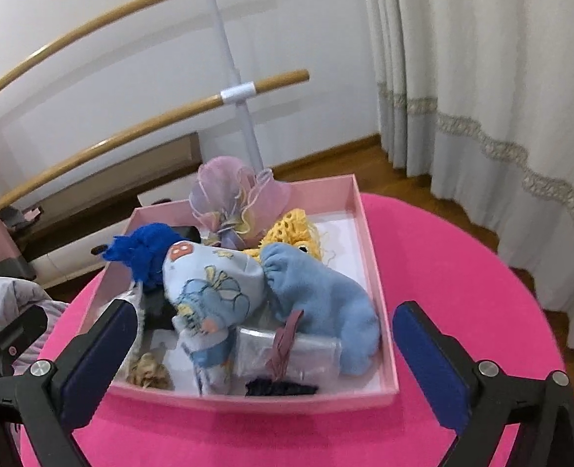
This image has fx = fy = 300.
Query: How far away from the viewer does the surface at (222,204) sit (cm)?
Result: approximately 33.4 cm
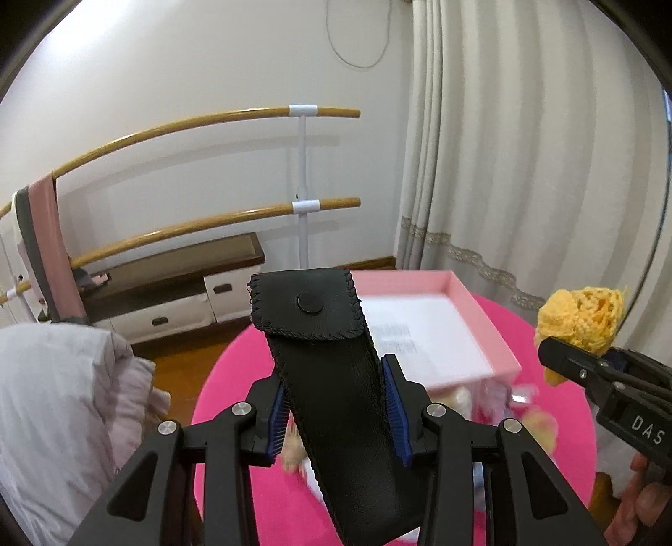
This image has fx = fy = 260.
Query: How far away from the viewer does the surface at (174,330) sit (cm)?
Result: approximately 140.5 cm
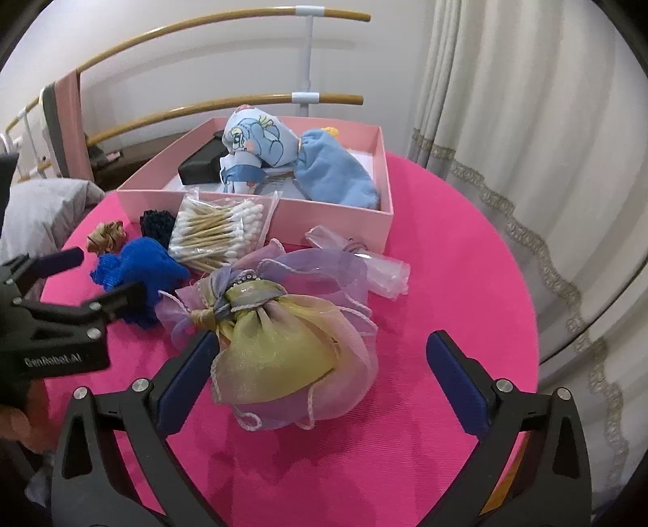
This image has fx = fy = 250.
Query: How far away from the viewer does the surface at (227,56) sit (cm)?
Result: approximately 100.1 cm
